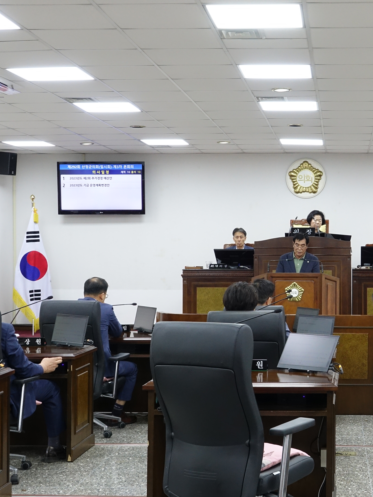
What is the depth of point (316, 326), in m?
6.567
